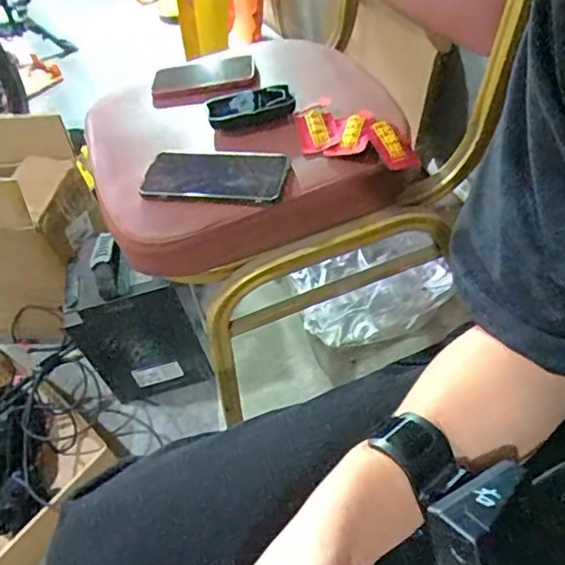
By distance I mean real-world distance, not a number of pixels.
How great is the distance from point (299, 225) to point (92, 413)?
626mm

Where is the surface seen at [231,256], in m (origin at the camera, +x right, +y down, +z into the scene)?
(-0.054, -0.027, 0.583)

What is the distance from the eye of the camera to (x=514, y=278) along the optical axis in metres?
0.35

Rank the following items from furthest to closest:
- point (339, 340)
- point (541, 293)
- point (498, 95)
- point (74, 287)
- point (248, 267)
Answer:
point (339, 340) → point (74, 287) → point (248, 267) → point (498, 95) → point (541, 293)

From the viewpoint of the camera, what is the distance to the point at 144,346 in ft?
2.93

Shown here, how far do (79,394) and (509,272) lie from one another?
873mm

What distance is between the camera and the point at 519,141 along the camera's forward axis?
12.45 inches

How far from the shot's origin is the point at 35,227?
788 millimetres

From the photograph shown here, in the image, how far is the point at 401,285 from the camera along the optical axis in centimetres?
98.2

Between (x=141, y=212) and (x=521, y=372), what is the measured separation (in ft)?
1.17

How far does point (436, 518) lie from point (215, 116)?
1.446 feet

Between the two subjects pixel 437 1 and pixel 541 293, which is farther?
pixel 437 1

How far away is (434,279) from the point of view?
3.207 feet

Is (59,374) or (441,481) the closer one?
(441,481)

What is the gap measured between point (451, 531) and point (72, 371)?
83.2 centimetres

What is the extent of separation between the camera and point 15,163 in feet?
2.79

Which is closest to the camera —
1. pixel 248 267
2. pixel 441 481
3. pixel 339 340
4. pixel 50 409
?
pixel 441 481

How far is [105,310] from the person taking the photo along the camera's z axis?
793 mm

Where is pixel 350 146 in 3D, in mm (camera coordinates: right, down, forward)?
(68, -138, 555)

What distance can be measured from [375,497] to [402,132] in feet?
1.31

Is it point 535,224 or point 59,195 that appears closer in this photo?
point 535,224

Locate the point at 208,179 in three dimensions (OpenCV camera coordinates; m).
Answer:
(-0.073, -0.101, 0.541)

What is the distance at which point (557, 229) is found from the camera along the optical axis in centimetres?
31.2
